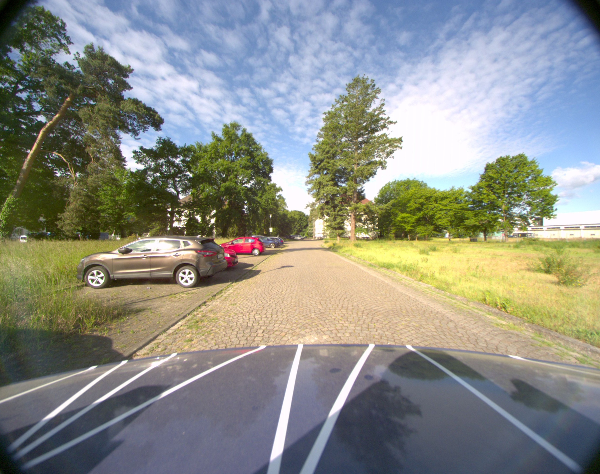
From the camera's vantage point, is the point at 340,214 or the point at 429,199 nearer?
the point at 340,214

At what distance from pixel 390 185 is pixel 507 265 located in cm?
5747

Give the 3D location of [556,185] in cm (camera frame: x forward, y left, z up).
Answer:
(2434, -2947, 628)

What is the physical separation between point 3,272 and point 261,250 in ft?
42.8

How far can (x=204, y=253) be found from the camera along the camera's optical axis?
6.61 m

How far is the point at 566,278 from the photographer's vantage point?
5.99 meters

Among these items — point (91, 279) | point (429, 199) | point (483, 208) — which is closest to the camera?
point (91, 279)

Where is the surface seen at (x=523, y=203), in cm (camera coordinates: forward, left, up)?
(2653, -2796, 453)

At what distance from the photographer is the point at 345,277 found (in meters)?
8.22

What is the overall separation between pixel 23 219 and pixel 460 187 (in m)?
61.7

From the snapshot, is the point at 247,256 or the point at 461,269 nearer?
the point at 461,269

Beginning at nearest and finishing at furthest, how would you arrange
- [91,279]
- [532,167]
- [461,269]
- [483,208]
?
1. [91,279]
2. [461,269]
3. [532,167]
4. [483,208]

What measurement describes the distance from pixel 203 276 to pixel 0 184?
29700 mm

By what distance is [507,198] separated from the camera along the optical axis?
90.0 feet

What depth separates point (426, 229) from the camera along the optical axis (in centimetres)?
4160

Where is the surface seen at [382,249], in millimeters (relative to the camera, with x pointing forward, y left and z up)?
(20866, -8073, -1011)

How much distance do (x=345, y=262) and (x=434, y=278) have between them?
583 cm

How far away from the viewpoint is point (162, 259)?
6403 mm

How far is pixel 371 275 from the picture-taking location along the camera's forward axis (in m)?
8.73

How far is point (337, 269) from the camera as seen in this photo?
10.1 metres

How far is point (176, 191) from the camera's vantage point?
116ft

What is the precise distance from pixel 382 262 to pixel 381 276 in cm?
304
